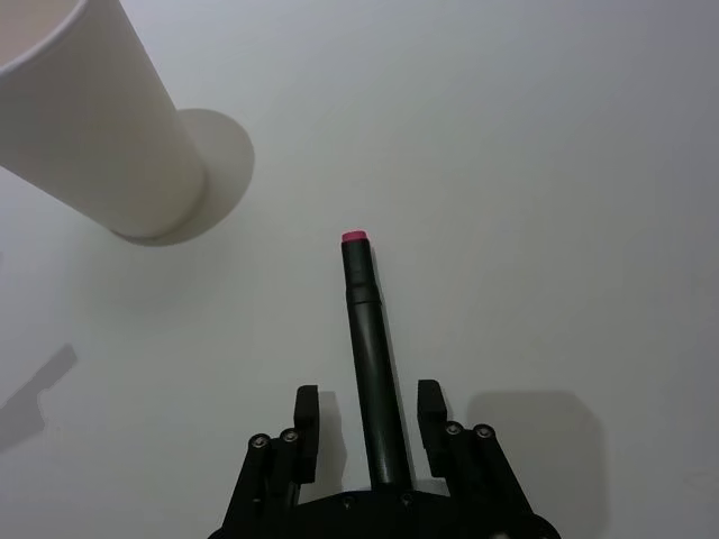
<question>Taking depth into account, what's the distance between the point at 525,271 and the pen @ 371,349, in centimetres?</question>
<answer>8.8</answer>
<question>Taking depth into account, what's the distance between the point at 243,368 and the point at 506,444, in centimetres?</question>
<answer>12.2</answer>
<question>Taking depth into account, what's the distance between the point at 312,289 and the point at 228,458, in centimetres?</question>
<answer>8.6</answer>
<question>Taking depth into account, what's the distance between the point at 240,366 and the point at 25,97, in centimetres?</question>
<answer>13.4</answer>
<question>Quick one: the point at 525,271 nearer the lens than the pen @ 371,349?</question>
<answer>no</answer>
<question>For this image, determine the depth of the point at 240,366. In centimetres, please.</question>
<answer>21.1</answer>
